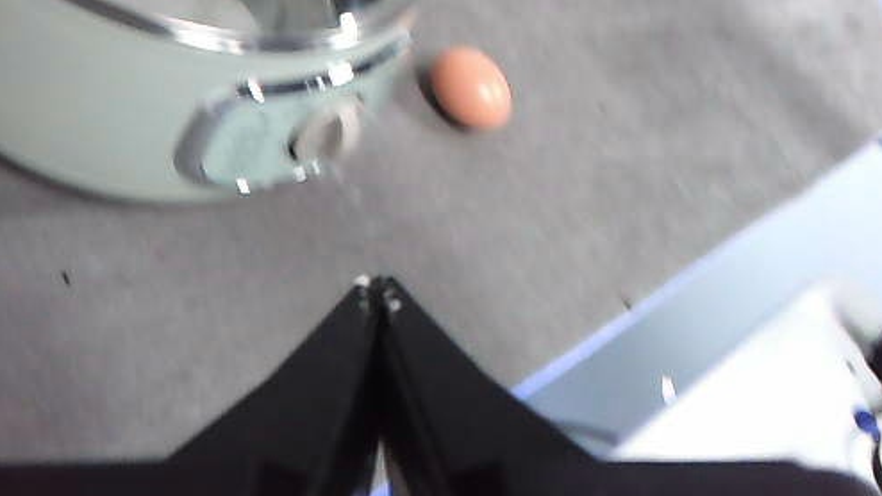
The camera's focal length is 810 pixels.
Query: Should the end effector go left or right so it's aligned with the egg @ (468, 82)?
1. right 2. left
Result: 1.
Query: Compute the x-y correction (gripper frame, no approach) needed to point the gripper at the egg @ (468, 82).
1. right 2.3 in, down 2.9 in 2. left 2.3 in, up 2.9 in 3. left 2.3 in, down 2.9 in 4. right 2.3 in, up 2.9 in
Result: 1.
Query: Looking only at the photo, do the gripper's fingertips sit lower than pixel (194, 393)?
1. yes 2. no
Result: 2.
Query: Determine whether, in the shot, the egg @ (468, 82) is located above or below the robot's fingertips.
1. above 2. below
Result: 1.
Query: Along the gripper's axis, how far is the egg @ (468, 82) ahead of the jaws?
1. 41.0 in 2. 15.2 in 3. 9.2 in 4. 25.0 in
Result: 2.
